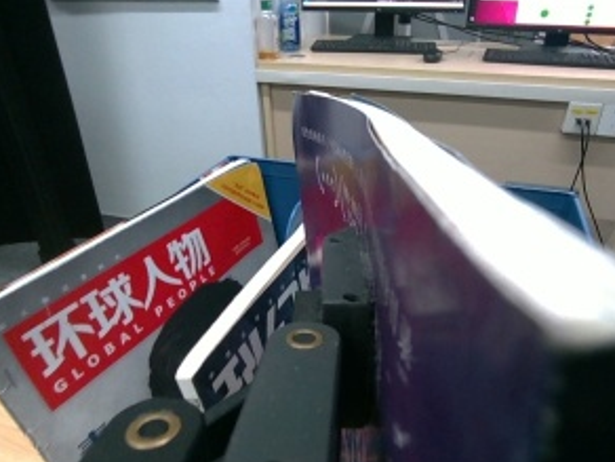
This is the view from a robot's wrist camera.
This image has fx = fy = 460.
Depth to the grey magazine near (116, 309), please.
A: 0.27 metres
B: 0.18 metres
A
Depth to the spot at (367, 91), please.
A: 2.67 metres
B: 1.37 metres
B
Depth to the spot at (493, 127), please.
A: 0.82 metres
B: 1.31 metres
B
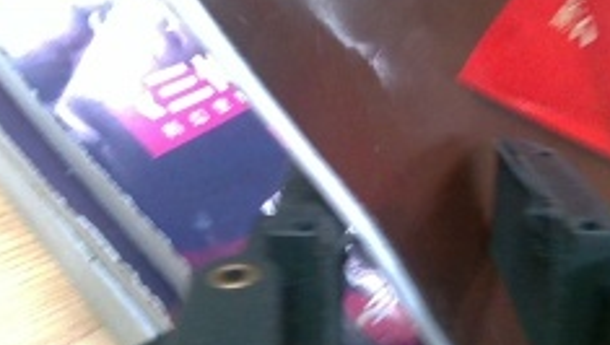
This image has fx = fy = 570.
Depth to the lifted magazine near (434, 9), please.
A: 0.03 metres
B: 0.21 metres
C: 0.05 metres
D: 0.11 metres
D
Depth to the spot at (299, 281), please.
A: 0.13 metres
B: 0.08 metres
B
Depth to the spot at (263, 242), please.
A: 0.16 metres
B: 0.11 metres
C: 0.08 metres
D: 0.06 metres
C
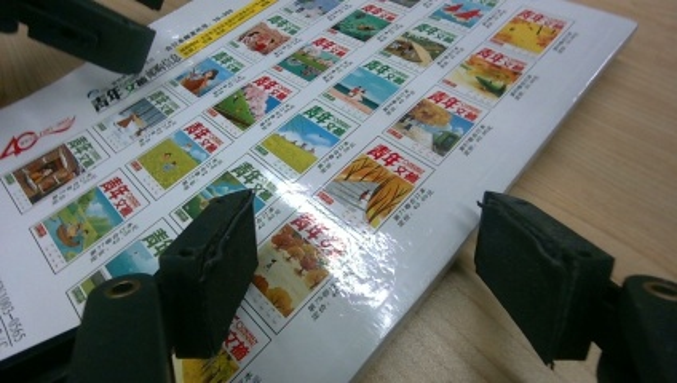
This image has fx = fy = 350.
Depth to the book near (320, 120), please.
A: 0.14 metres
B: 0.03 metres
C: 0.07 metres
A
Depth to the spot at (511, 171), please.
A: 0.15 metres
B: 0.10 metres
B
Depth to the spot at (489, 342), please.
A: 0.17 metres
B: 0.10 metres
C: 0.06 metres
B
